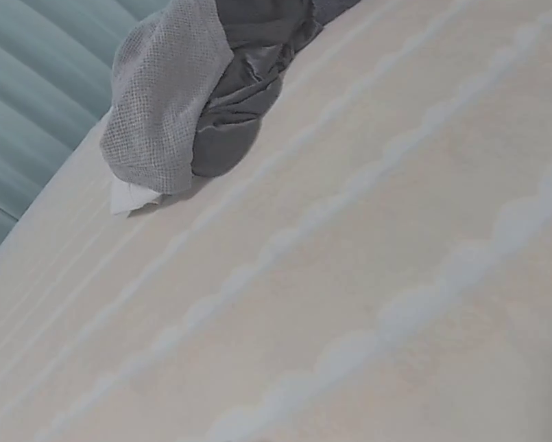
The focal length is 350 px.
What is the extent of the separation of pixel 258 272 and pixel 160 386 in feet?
0.27

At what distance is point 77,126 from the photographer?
1.35 meters

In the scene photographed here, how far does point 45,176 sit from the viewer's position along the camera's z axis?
1378 mm

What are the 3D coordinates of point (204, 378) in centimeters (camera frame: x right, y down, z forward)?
(-3.2, 7.6, 16.2)

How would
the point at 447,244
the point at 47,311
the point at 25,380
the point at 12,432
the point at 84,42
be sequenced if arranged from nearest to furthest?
1. the point at 447,244
2. the point at 12,432
3. the point at 25,380
4. the point at 47,311
5. the point at 84,42

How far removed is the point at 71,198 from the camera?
0.64 m

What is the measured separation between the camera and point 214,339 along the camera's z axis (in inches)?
6.99

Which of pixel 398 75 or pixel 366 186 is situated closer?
pixel 366 186

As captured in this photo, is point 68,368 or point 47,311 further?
point 47,311

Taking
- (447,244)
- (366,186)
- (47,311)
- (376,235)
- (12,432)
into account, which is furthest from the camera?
(47,311)

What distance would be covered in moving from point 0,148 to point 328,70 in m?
1.51

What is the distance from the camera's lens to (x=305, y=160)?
241 millimetres

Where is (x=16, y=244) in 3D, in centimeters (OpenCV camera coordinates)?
(-71.9, 2.5, 84.4)

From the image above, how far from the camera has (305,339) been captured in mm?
151

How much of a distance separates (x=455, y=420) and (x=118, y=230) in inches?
13.25

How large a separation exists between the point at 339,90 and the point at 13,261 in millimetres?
817

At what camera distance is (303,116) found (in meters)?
0.28

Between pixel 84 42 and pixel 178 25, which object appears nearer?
pixel 178 25

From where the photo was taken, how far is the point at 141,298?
0.797 feet

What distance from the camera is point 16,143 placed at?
1267mm

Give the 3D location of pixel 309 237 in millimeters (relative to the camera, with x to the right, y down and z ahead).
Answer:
(17, 8, 192)

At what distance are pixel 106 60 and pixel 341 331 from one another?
1.48 meters

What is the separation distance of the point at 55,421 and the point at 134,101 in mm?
259
